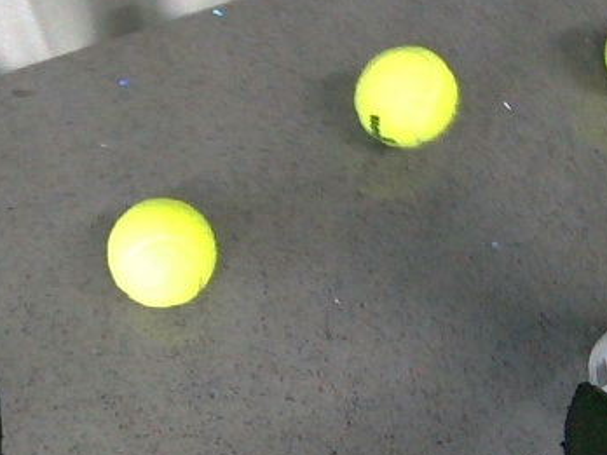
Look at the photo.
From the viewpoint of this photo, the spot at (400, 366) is 431 mm away.
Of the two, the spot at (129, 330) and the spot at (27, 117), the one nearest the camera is the spot at (129, 330).
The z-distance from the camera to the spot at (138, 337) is 429 mm.
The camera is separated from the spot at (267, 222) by 485 mm.
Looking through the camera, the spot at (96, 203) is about 486 mm away.
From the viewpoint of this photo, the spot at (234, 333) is 436 mm away.
